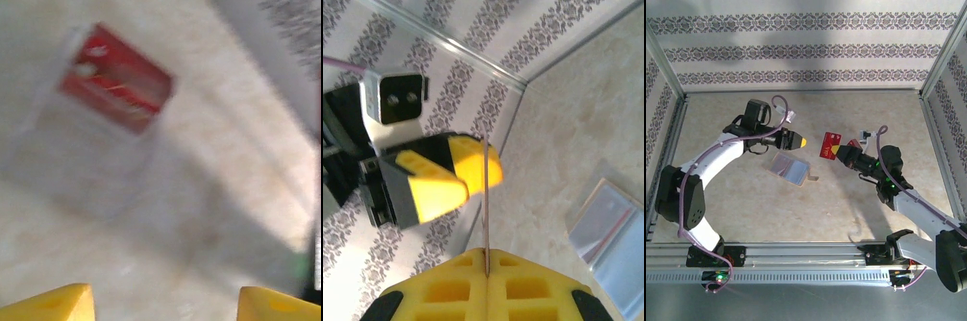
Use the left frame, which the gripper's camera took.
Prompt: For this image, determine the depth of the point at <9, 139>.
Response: Maybe 0.300 meters.

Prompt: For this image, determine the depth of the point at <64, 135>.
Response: Maybe 0.336 meters.

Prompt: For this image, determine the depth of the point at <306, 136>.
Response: Maybe 0.662 meters.

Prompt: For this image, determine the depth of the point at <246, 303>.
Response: Maybe 0.085 meters.

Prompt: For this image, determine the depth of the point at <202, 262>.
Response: Maybe 0.389 meters.

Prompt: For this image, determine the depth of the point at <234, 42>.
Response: Maybe 0.606 meters.

